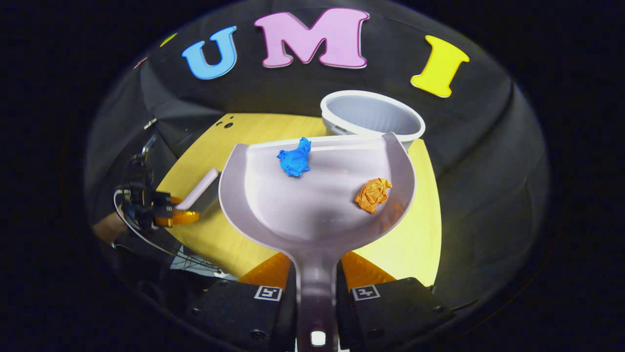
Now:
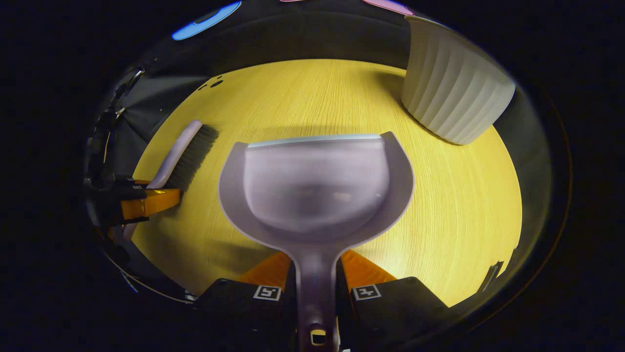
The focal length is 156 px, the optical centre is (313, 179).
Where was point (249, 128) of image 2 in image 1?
hidden
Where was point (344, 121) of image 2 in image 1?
hidden
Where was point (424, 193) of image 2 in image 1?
hidden
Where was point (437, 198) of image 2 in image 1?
hidden
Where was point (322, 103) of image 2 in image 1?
hidden
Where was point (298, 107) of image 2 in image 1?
hidden
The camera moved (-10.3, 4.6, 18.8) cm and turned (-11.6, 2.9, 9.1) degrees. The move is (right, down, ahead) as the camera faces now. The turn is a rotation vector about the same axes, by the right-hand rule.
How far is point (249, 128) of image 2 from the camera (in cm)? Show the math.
Same point in image 1: hidden, so can't triangulate
Depth by eye ≈ 19.2 cm
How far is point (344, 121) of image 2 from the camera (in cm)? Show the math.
Same point in image 1: hidden, so can't triangulate
Depth by eye ≈ 18.3 cm
